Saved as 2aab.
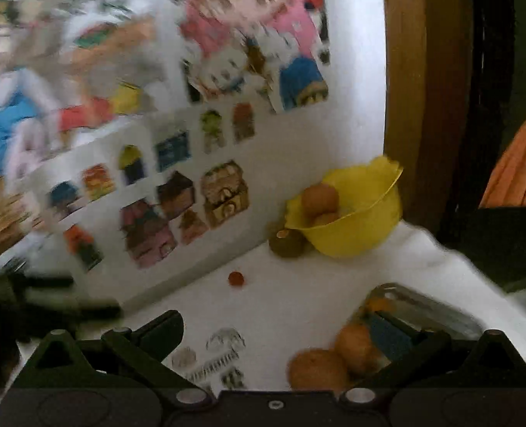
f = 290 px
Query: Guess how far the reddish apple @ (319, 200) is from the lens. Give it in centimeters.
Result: 50 cm
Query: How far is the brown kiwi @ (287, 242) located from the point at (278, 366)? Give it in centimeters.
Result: 22 cm
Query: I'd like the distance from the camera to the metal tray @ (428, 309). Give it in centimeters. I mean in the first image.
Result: 37 cm
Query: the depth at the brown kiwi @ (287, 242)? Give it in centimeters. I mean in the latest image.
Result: 50 cm
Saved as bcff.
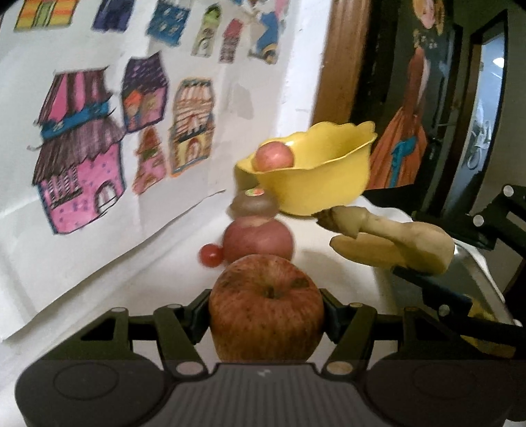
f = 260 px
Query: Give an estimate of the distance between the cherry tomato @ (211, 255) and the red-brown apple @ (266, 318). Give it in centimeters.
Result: 16 cm
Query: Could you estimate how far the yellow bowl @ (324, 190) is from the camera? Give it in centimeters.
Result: 33 cm
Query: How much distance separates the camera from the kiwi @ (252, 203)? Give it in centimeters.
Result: 33 cm
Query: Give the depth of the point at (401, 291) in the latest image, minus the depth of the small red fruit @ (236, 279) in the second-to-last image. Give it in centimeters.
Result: -22 cm
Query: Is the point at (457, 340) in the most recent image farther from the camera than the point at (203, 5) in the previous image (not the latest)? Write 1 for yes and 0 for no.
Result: 0
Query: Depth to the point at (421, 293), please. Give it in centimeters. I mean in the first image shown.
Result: 39 cm
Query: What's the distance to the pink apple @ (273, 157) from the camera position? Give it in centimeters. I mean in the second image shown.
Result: 38 cm
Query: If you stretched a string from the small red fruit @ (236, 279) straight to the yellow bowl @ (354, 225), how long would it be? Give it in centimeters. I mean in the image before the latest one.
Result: 22 cm
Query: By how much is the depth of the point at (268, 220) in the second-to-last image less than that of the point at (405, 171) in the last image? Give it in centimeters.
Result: 49 cm
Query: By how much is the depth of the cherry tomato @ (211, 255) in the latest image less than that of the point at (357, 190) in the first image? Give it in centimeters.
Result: 28 cm
